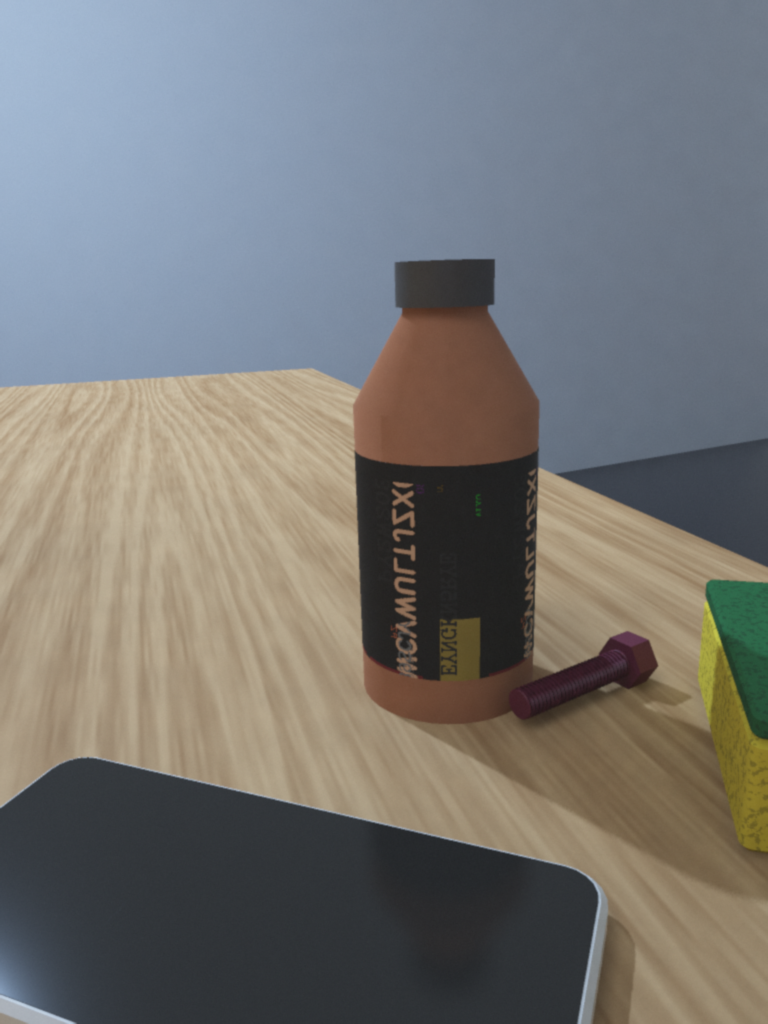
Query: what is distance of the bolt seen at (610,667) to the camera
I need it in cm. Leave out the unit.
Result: 26.1
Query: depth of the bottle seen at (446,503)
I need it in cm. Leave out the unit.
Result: 22.9
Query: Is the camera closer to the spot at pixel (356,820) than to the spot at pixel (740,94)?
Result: Yes.
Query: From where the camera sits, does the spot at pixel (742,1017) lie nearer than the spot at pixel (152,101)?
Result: Yes.
